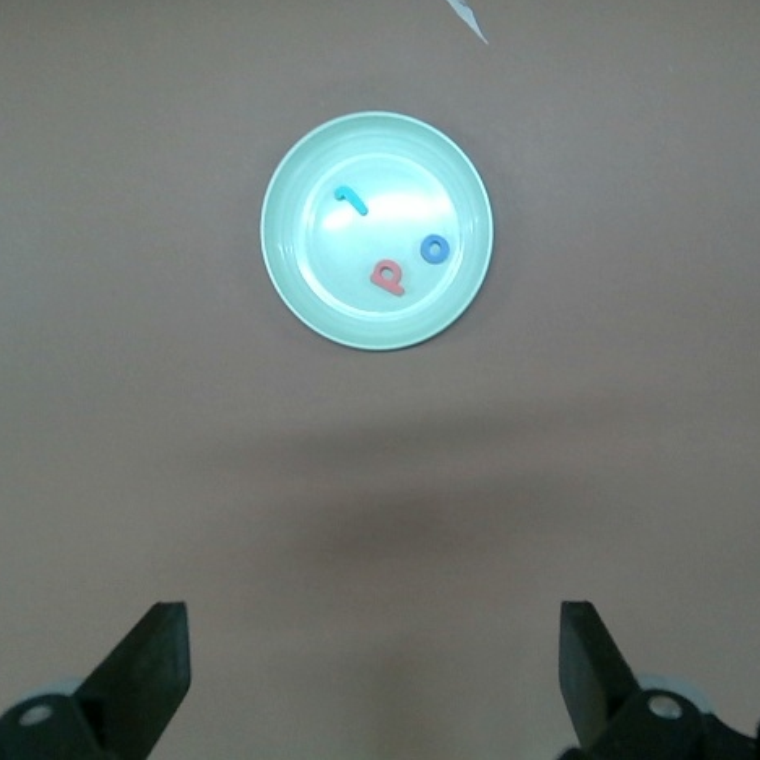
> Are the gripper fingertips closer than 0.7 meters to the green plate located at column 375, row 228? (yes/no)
Yes.
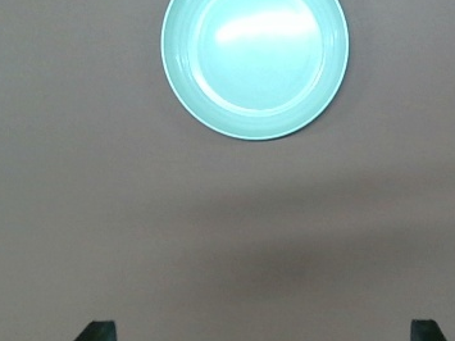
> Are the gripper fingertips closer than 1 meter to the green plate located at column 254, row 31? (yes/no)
Yes.
